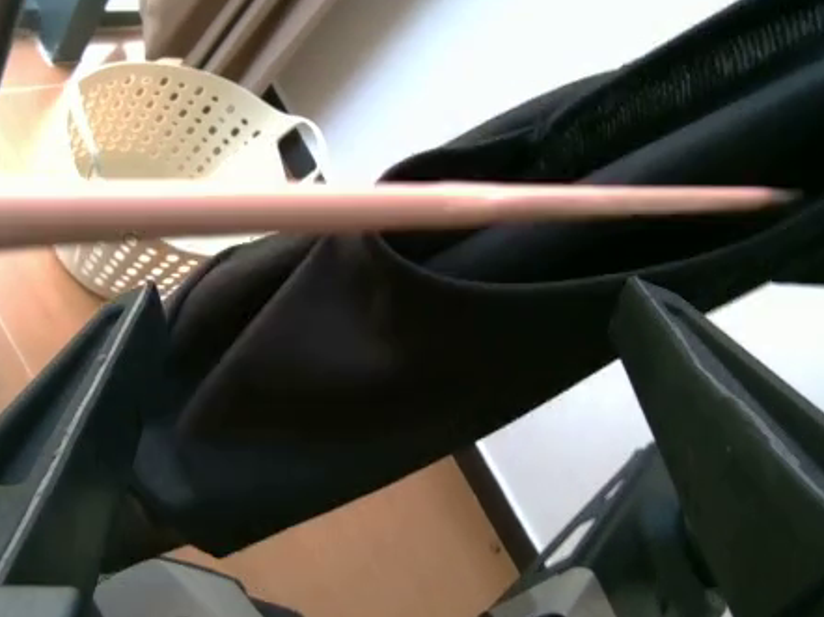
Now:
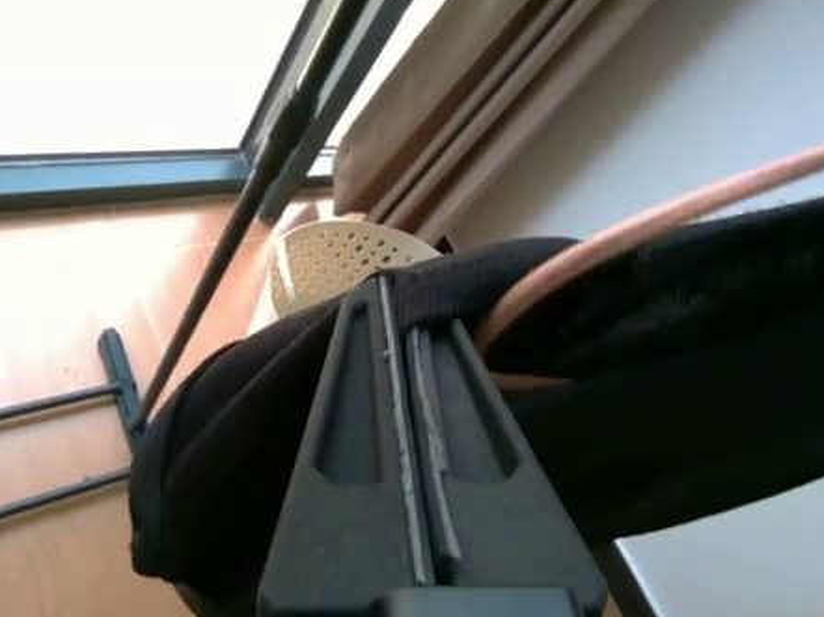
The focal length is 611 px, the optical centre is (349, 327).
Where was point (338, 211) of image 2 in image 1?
[150, 55]
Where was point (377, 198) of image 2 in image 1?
[192, 41]
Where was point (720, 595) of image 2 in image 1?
[527, 422]
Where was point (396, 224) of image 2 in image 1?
[217, 70]
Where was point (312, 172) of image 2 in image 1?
[111, 6]
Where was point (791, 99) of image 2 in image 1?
out of view
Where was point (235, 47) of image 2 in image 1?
out of view
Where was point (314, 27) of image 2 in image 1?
out of view
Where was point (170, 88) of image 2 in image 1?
out of view
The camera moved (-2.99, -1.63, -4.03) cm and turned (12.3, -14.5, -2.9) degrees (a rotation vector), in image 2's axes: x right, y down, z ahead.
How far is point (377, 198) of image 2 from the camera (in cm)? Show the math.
Same point in image 1: (192, 41)
Lens distortion: small
With the camera's turn undone = (192, 41) rotated by (-12.3, 14.5, 2.9) degrees = (366, 191)
Shift in x = 366 - 377 = -11 px
Pixels from centre = 366 - 349 = 17 px
Depth = (focal length * move right - pixels from centre * move ahead) / shift = (611 * (-2.99) - 17 * (-4.03)) / (-11) = (-1826.89 - (-68.51)) / (-11) = -1758.38 / (-11) = 159.9 cm
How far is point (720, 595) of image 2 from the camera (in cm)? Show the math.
Same point in image 1: (527, 422)
Lens distortion: small
With the camera's turn undone = (527, 422) rotated by (-12.3, 14.5, 2.9) degrees = (722, 600)
Shift in y = 600 - 595 = 5 px, too small to triangulate
Depth ~ 128.3 cm
